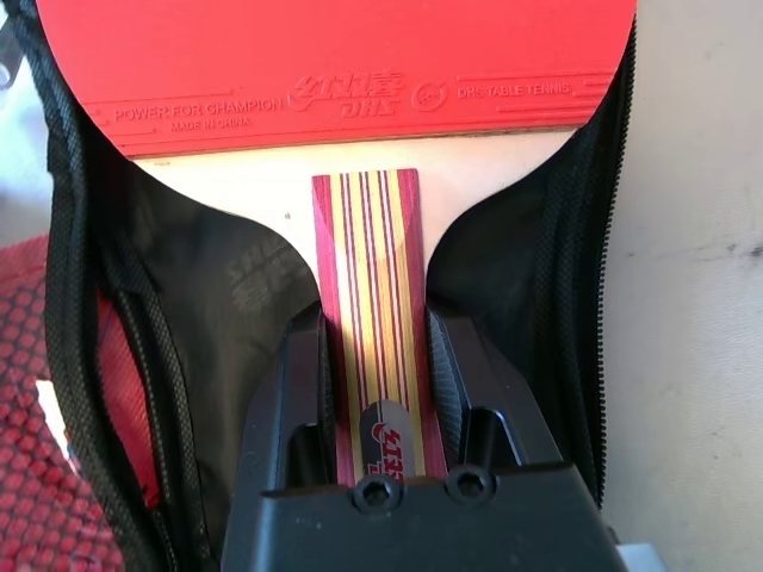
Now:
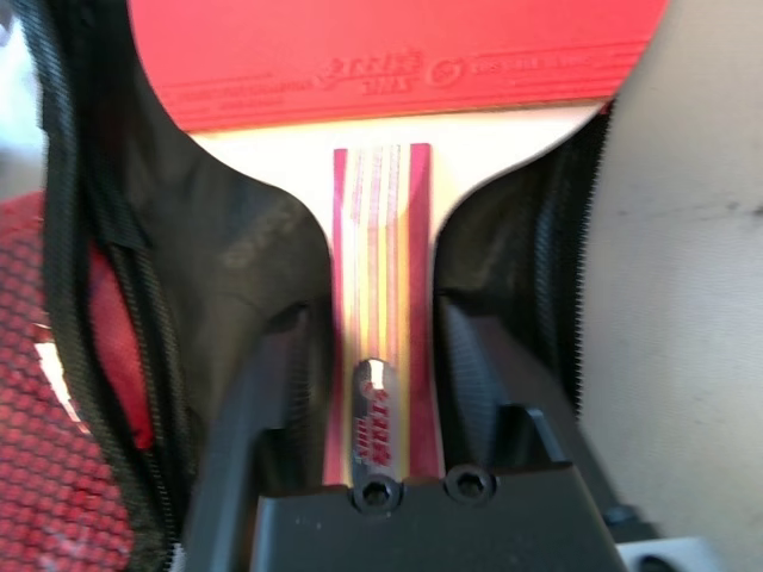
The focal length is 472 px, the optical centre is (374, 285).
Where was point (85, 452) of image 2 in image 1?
[85, 515]
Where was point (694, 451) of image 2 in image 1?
[714, 485]
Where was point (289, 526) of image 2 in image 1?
on the gripper
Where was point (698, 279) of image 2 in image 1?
[705, 317]
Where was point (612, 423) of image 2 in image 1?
[633, 460]
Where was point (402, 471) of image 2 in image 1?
hidden
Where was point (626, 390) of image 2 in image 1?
[645, 426]
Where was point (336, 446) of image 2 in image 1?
hidden
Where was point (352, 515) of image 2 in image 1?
on the gripper
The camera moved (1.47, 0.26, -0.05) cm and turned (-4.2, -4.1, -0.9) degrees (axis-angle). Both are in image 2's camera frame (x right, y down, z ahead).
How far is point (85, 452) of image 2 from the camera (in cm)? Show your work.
Match in image 1: (85, 515)
Lens distortion: small
With the camera's turn undone = (85, 515) rotated by (4.2, 4.1, 0.9) degrees = (134, 462)
Disparity in x = 134 - 85 = 49 px
Pixels from centre = 134 - 374 = -240 px
Depth = (focal length × move right - pixels from centre × move ahead) / disparity = (472 × 1.47 - (-240) × (-0.05)) / 49 = (693.84 - 12) / 49 = 681.84 / 49 = 13.9 cm
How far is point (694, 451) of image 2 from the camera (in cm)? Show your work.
Match in image 1: (714, 485)
Lens distortion: small
With the camera's turn undone = (714, 485) rotated by (4.2, 4.1, 0.9) degrees = (754, 461)
Disparity in x = 754 - 694 = 60 px
Pixels from centre = 754 - 374 = 380 px
Depth = (focal length × move right - pixels from centre × move ahead) / disparity = (472 × 1.47 - 380 × (-0.05)) / 60 = (693.84 - (-19)) / 60 = 712.84 / 60 = 11.9 cm
